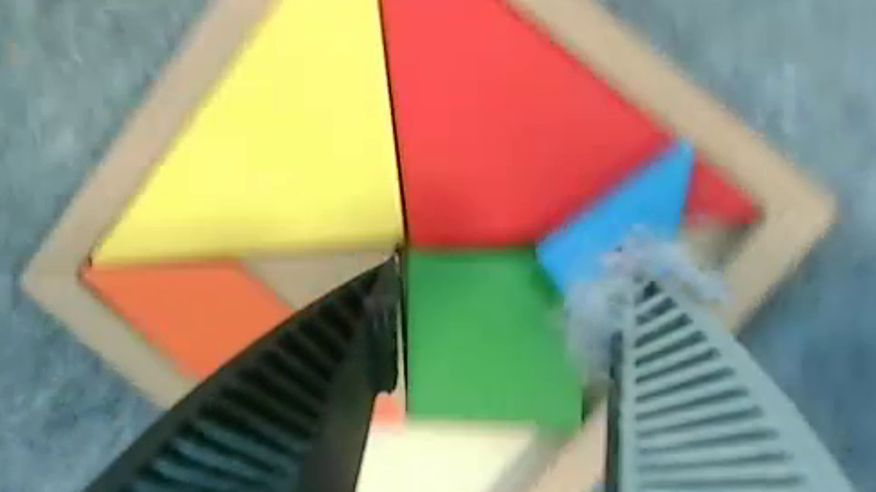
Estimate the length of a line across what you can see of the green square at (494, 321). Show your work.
Physical size ≈ 3.6 cm
Endpoints: (494, 251), (494, 422)
Size in the image = 422 - 251 = 171 px
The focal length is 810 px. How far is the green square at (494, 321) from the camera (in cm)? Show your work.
Depth = focal length * physical size / size in the image = 810 * 3.6 / 171 = 17.1 cm
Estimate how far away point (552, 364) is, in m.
0.166
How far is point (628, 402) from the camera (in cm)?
9.4
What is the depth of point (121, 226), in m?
0.175
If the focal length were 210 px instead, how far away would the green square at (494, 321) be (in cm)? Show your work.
Depth = focal length * physical size / size in the image = 210 * 3.6 / 171 = 4.4 cm
